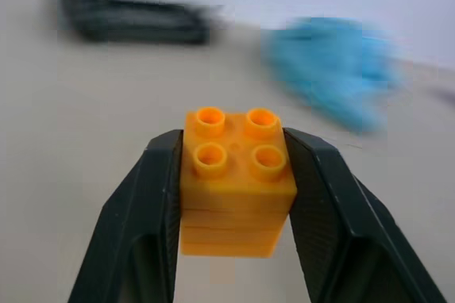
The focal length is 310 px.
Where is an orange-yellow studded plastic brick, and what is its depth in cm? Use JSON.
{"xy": [234, 186], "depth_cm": 8.1}
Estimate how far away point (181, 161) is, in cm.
8.6
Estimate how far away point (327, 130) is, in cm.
30.9
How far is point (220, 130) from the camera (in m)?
0.09
